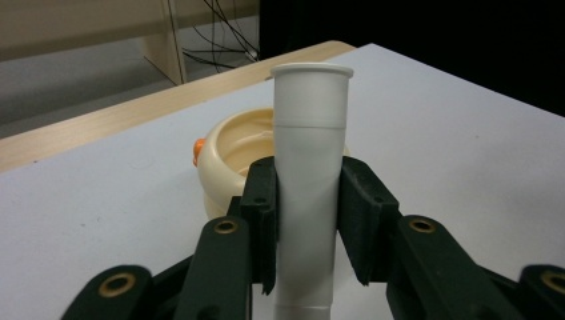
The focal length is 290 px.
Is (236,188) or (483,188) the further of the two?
(483,188)

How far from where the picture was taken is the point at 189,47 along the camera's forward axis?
212.7 cm

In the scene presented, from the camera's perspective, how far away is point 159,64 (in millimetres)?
1892

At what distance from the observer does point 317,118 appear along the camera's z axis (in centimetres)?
7.9

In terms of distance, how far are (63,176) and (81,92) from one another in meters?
1.762

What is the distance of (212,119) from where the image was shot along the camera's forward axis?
378 mm

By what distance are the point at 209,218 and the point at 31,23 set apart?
1.578m

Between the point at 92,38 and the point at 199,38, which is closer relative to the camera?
the point at 92,38

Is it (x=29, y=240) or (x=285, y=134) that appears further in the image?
(x=29, y=240)

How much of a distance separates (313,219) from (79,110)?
1.886 meters

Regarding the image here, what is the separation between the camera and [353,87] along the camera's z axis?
46.6cm

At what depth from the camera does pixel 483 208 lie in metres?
0.294

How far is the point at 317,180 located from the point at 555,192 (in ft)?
1.229

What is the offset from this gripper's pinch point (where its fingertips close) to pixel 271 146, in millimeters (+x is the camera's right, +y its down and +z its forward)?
(-19, -19, 122)

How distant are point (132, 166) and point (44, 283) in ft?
0.418

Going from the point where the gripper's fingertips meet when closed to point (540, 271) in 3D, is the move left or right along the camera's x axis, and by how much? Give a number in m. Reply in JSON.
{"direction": "right", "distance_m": 0.042}

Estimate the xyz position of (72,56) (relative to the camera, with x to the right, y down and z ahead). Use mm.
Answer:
(-1488, -734, 2031)

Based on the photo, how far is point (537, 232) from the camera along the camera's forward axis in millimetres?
277

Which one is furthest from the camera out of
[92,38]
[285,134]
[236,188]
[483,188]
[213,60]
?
[213,60]

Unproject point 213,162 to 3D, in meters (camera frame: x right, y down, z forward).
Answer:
(-0.042, 0.001, 0.175)

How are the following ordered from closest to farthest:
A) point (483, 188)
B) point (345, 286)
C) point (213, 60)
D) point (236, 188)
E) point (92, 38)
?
point (236, 188)
point (345, 286)
point (483, 188)
point (92, 38)
point (213, 60)

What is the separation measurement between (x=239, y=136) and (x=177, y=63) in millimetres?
1617

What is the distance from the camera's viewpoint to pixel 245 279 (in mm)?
53

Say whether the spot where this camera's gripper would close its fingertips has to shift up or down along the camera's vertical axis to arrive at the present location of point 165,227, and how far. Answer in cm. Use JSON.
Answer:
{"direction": "down", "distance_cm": 5.1}

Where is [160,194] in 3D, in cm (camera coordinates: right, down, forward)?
(-11.8, 3.3, 28.0)

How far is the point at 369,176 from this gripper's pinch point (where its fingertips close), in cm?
3.3

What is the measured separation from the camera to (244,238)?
2.57 inches
